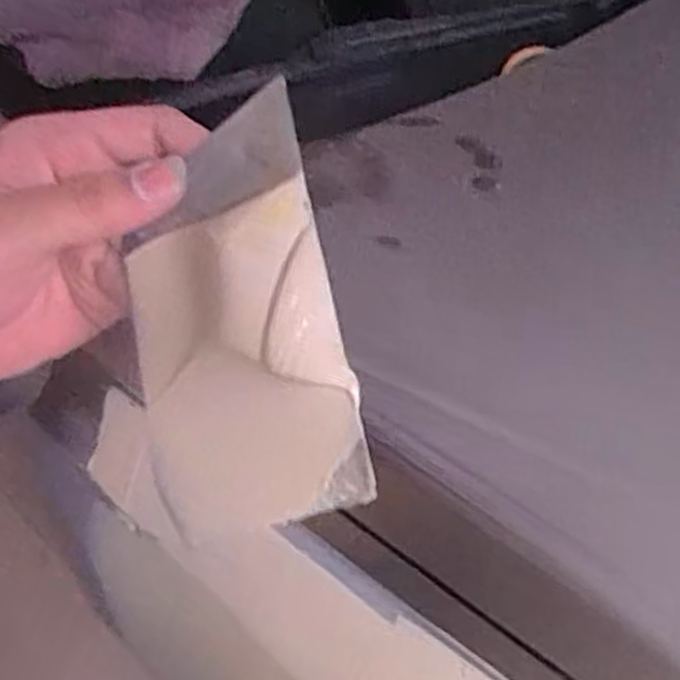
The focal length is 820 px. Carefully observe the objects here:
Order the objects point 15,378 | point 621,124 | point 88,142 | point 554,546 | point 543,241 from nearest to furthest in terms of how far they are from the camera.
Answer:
point 88,142
point 15,378
point 554,546
point 543,241
point 621,124

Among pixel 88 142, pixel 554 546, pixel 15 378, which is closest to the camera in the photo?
pixel 88 142

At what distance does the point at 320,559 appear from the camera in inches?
19.17

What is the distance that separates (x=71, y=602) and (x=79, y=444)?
0.94m

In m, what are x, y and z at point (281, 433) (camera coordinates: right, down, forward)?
(-0.017, 0.028, 0.249)

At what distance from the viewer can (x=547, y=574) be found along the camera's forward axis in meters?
0.46

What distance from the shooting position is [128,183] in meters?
0.29

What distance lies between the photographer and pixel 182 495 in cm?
26.2

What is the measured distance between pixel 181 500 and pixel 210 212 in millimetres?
95

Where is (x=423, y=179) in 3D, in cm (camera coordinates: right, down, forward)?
(6.0, -11.5, 58.3)

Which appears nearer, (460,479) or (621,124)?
(460,479)

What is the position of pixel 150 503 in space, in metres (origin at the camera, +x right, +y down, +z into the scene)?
(-0.125, 0.108, 0.560)

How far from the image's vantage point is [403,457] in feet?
1.60

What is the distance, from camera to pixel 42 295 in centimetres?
31.6

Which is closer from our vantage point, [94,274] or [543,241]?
[94,274]

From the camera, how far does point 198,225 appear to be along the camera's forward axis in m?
0.28

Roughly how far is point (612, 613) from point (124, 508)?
0.32 meters

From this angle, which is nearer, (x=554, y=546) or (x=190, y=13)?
(x=554, y=546)

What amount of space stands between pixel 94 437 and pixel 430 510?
253 mm

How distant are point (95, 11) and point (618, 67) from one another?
422mm

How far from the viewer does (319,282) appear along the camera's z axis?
10.06 inches

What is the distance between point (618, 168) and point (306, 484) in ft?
1.45

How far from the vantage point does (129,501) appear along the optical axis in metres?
0.57
